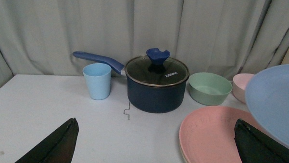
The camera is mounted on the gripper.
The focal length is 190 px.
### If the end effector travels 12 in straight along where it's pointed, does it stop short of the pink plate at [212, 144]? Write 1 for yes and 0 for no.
0

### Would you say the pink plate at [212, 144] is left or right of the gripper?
right

